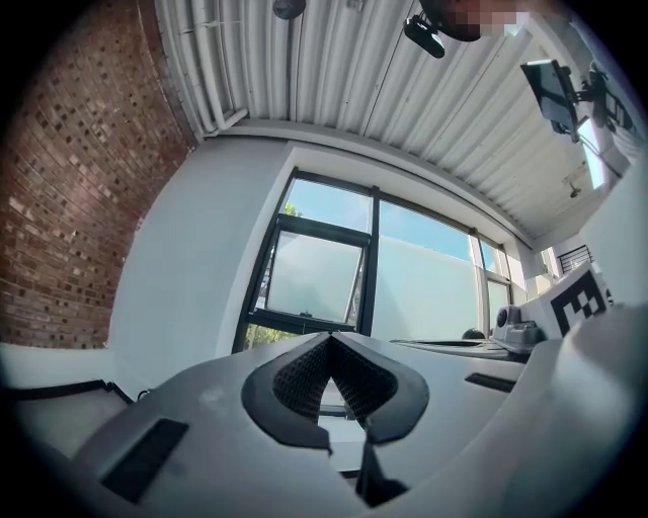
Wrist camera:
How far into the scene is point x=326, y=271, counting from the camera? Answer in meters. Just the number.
1.45
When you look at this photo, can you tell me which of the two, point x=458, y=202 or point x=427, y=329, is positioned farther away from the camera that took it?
point x=458, y=202
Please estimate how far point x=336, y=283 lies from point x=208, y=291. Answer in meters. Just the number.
1.06
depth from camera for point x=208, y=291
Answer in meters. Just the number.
0.77
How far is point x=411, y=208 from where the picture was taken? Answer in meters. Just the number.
1.70
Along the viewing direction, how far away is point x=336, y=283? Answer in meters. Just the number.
1.46
